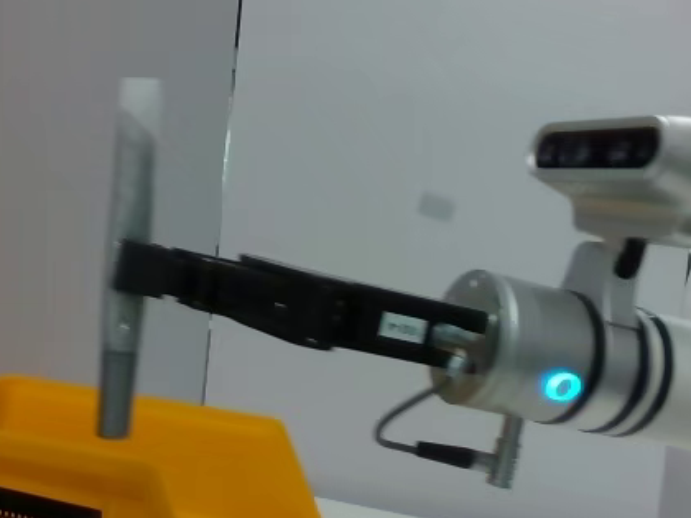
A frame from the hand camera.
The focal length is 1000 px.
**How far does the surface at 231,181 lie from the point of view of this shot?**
0.915 metres

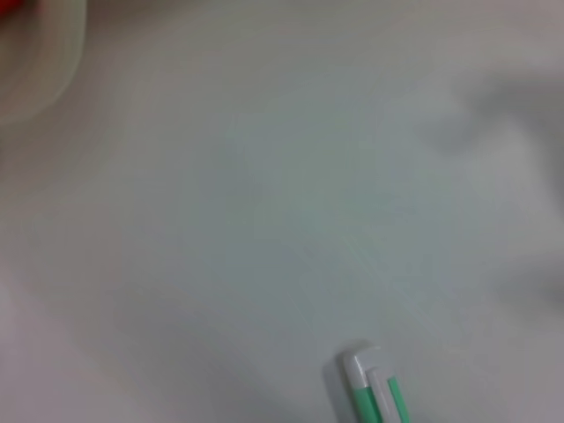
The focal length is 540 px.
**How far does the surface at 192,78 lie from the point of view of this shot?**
0.210 metres

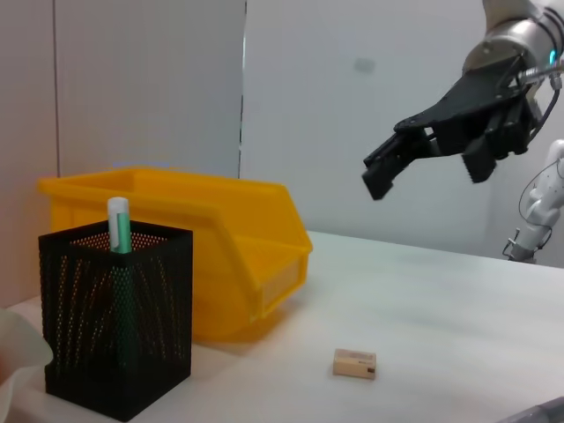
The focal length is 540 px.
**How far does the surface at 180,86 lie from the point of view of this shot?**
0.720 metres

